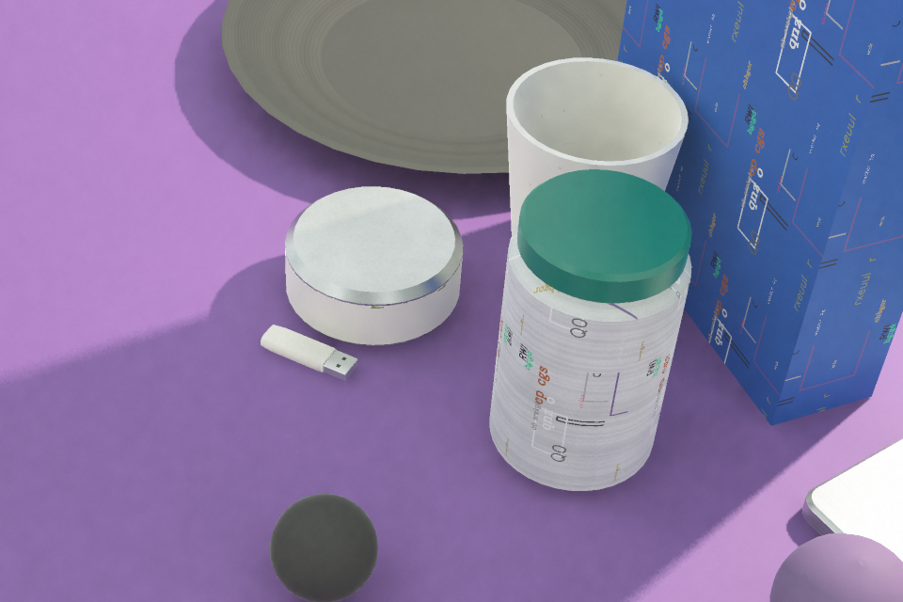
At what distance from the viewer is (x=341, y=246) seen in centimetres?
69.8

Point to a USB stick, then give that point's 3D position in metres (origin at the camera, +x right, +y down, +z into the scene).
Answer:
[308, 352], at (-0.066, 0.024, 0.685)

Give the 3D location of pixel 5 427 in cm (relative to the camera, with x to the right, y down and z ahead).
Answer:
(-19.6, 5.6, 65.1)

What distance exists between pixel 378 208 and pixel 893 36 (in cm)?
27.4

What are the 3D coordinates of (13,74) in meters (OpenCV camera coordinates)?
(-0.250, -0.129, 0.844)

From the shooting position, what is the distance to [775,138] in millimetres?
619

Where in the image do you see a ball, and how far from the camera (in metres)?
[324,547], 0.565 metres

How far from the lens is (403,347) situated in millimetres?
701

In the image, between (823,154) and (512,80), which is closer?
(823,154)

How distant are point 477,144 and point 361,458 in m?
0.228

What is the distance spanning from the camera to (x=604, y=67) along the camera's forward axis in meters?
0.697

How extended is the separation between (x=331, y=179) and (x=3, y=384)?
211 millimetres

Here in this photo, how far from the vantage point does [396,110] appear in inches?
32.78

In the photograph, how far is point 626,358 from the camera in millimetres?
582

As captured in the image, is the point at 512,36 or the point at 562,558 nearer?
the point at 562,558

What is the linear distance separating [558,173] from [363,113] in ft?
0.690

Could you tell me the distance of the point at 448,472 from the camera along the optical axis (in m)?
0.646

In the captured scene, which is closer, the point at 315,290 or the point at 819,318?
the point at 819,318

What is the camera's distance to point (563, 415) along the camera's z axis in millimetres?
605
